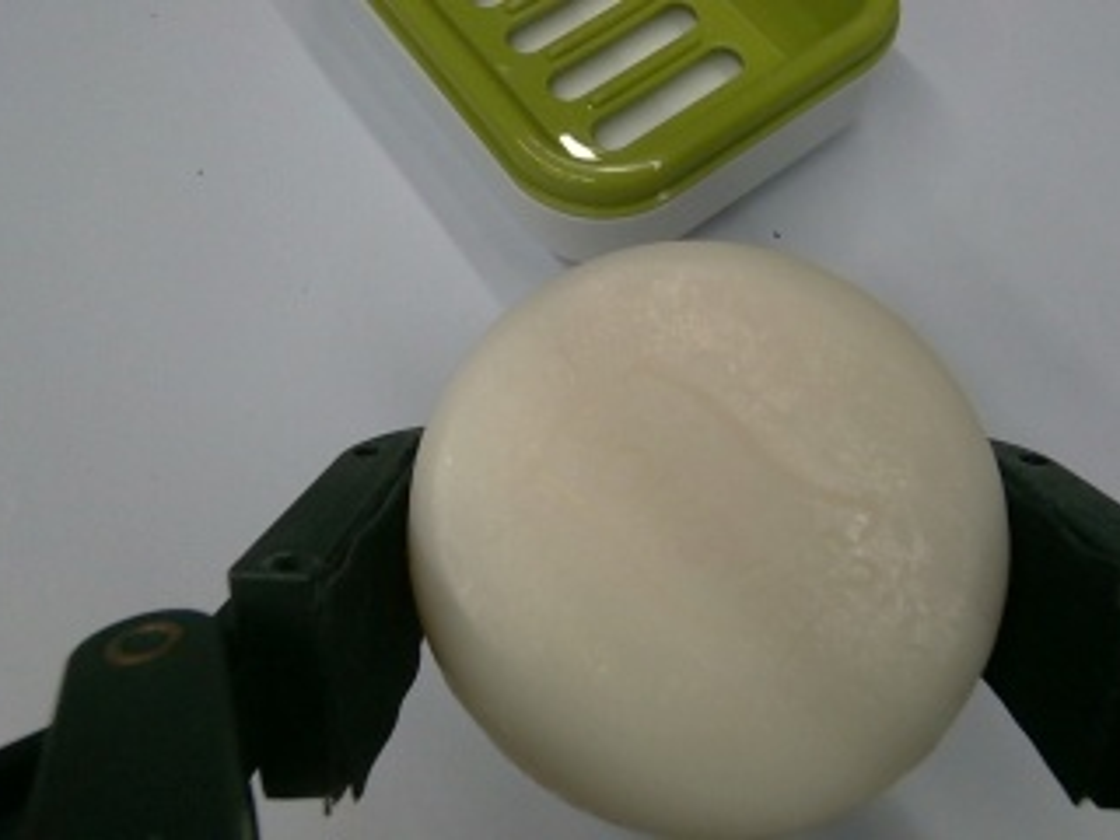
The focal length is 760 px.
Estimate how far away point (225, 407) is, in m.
0.165
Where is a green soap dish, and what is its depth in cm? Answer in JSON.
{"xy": [635, 103], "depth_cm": 17.3}
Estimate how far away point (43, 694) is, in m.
0.149
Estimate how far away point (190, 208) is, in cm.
18.0
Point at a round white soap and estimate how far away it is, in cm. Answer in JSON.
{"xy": [712, 540], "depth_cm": 7.1}
